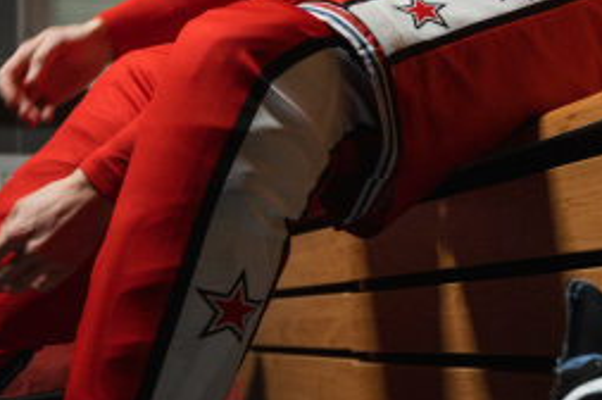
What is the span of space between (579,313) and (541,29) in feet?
0.95

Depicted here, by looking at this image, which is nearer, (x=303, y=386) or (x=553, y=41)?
(x=553, y=41)

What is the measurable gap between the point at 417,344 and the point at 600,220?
0.37 m

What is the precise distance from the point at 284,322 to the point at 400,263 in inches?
16.8

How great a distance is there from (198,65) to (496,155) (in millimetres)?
323

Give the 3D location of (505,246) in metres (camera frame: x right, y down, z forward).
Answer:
(0.19, 0.04, 0.98)

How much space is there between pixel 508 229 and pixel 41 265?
42 centimetres

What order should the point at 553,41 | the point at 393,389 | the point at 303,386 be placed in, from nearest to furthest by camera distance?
the point at 553,41, the point at 393,389, the point at 303,386

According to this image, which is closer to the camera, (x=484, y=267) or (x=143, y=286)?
(x=143, y=286)

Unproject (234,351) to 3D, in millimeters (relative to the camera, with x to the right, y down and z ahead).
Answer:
(-47, 107, 748)

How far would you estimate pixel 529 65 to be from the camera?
88cm

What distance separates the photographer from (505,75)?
867 millimetres

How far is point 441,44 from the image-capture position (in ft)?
2.71

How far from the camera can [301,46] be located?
76 cm

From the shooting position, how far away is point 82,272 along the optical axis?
0.93m

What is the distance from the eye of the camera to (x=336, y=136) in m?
0.80

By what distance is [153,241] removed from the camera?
72 centimetres

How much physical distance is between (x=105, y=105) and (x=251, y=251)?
288 millimetres

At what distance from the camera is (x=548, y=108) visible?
3.02ft

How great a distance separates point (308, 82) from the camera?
0.76 meters

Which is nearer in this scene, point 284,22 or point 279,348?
point 284,22

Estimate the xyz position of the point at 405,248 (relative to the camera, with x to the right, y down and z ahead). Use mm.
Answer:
(115, 54, 1179)

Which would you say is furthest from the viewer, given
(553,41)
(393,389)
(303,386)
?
(303,386)
